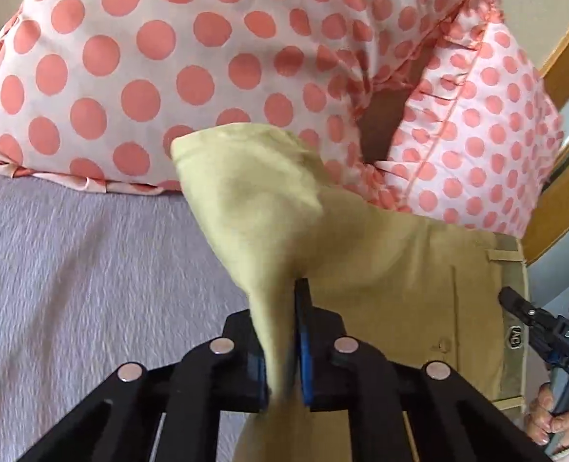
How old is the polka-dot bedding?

I can't tell its age from the photo.

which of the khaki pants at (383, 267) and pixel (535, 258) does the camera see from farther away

Pixel (535, 258).

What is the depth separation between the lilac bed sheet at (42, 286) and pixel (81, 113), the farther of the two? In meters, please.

~0.023 m.

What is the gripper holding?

A khaki garment.

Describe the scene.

A khaki garment is held up over a bed with a greyish-purple sheet. Behind it are pale pink pillows or bedding with coral polka dots. Black gripper fingers come in from the bottom, and a hand with a black mechanical part is visible at the right edge.

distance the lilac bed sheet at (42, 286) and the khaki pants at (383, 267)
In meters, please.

~0.215 m.

